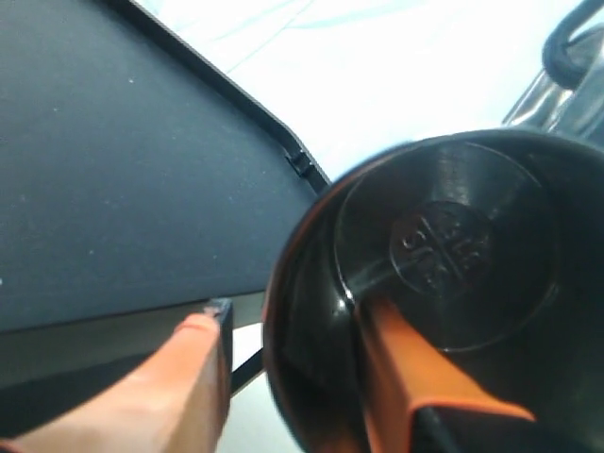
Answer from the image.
<question>Gripper-to-mug at (444, 245) alignment offset, please. (Unit: cm) Format: JSON Use signs: + is left and down.</question>
<answer>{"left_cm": -4.0, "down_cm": -1.7}</answer>
